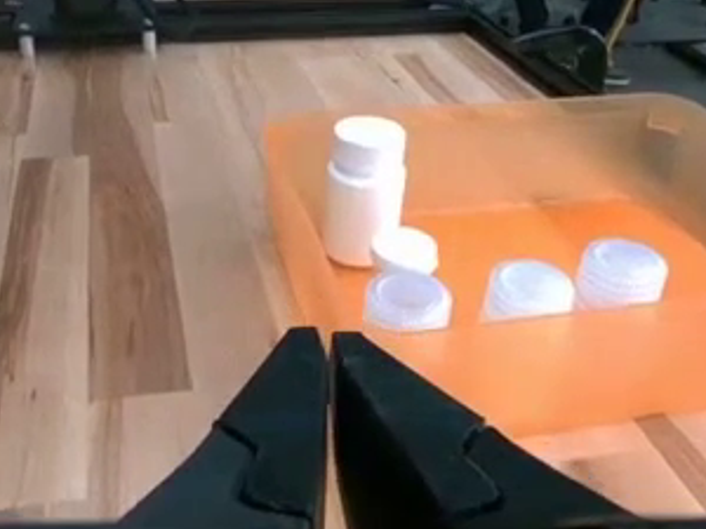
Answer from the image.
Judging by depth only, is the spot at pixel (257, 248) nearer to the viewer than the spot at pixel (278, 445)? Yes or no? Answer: no
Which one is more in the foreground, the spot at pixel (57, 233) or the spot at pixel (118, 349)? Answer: The spot at pixel (118, 349) is in front.
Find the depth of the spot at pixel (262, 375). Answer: That's 89 mm.
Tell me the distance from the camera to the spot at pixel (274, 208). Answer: About 411 mm from the camera.
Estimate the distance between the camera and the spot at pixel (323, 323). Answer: That's 317 mm.
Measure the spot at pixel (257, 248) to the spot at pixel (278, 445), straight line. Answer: Roughly 351 mm in a straight line.
